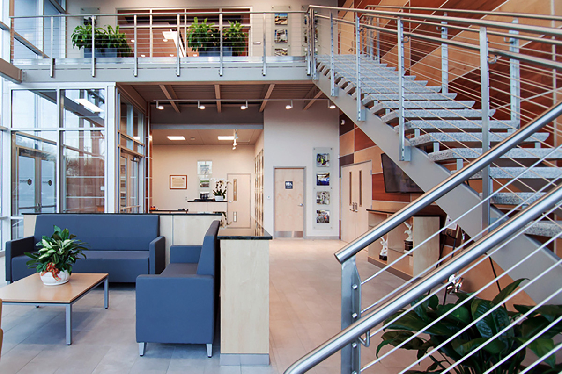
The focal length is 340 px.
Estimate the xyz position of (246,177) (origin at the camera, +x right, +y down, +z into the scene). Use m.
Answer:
(-1.34, -0.36, 13.16)

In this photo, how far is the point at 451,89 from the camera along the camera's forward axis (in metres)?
4.29

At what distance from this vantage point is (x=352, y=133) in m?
8.16

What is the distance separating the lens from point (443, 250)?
475 centimetres

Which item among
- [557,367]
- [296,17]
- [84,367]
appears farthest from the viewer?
[296,17]

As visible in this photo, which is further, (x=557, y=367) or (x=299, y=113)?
(x=299, y=113)

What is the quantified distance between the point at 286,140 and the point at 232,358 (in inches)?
279

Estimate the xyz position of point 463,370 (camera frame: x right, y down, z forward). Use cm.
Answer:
(84, 84, 155)

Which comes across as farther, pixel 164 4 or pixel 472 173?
pixel 164 4

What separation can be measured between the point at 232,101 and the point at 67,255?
264 inches

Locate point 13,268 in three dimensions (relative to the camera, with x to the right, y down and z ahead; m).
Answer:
(-3.46, 1.05, 4.37)

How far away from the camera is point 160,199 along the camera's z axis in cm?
1302

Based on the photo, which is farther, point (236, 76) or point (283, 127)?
point (283, 127)

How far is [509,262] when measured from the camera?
1.96 meters

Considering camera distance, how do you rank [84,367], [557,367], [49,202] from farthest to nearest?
[49,202] → [84,367] → [557,367]

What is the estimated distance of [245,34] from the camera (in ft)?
22.8

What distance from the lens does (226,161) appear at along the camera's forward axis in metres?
13.1

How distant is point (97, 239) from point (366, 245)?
484 centimetres

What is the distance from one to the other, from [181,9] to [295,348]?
947 centimetres

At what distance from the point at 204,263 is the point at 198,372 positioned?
802mm

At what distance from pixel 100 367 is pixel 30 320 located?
1.47 metres

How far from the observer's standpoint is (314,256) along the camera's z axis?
7027 mm

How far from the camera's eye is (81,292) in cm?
311
